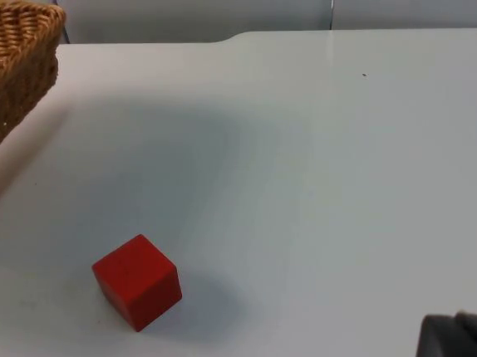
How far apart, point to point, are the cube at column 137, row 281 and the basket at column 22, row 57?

24.0 centimetres

